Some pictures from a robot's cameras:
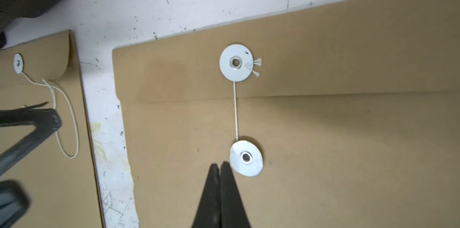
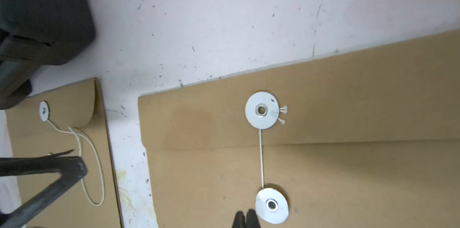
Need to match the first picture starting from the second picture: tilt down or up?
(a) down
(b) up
a
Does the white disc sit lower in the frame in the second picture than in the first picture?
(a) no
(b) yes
b
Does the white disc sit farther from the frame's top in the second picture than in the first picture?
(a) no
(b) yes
b
